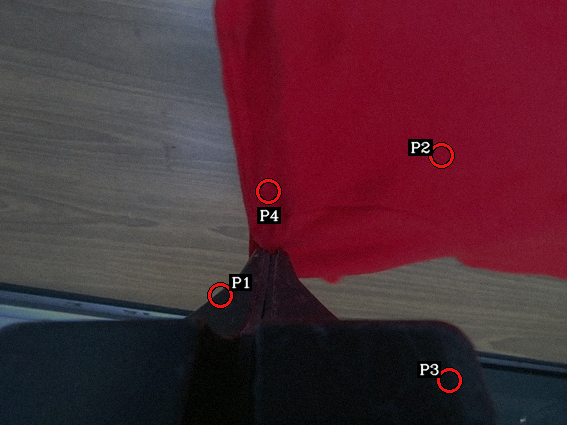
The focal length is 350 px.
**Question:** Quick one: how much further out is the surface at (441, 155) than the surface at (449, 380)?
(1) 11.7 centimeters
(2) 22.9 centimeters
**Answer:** (2) 22.9 centimeters

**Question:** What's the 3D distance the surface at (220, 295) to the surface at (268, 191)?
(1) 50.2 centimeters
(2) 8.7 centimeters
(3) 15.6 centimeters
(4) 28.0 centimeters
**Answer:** (3) 15.6 centimeters

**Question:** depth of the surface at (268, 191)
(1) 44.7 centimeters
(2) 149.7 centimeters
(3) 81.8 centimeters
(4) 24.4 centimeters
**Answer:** (4) 24.4 centimeters

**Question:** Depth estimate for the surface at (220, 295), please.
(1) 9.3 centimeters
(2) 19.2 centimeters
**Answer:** (1) 9.3 centimeters

